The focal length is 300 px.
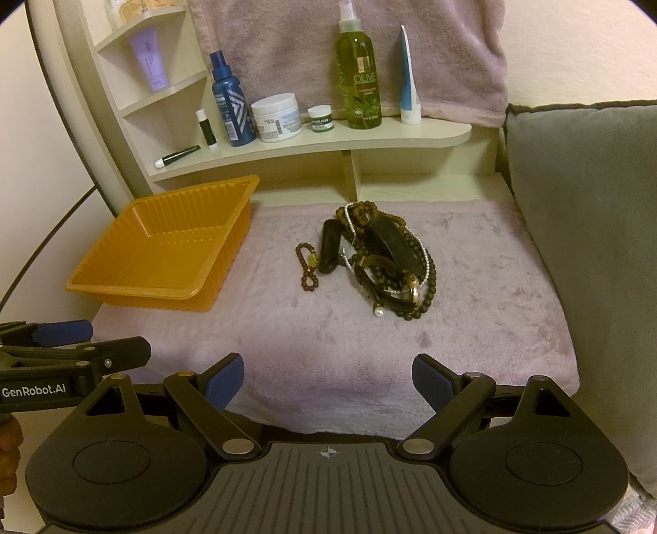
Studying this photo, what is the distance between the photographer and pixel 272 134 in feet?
1.353

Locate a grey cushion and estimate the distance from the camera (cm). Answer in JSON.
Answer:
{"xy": [587, 230], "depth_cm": 21.6}

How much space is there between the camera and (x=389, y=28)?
1.016 feet

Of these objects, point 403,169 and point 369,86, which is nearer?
point 369,86

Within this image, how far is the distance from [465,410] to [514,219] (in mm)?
380

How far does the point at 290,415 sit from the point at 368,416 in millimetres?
71

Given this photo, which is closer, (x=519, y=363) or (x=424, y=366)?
(x=424, y=366)

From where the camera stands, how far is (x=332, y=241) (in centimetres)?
36.7

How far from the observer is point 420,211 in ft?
1.353

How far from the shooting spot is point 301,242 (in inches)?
16.09

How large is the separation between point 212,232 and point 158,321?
0.555 ft

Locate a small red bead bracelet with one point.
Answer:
(309, 265)

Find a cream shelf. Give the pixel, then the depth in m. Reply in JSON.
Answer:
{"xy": [312, 144], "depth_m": 0.392}

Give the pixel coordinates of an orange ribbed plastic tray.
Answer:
(99, 284)

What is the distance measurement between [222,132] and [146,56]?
204 millimetres

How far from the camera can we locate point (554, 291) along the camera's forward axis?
0.897 feet

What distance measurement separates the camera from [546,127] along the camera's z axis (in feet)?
0.871

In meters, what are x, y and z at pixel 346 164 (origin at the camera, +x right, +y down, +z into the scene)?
(0.029, -0.163, 0.412)

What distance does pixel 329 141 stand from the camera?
389mm

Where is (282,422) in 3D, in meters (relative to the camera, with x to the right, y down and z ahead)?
(-0.042, 0.135, 0.268)

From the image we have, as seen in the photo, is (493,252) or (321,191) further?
(321,191)
